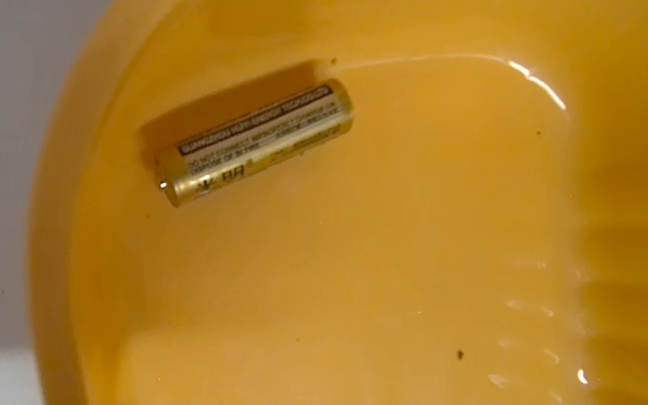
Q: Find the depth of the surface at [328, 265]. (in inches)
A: 5.6
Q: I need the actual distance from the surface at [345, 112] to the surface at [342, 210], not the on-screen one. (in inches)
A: 1.0
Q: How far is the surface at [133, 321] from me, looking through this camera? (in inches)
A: 4.7
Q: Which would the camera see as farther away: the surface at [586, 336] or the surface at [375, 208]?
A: surface at [586, 336]
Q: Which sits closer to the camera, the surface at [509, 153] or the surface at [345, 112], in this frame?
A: surface at [345, 112]
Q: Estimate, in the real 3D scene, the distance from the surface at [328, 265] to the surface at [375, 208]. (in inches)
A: 0.7
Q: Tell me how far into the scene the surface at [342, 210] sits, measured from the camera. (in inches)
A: 5.7
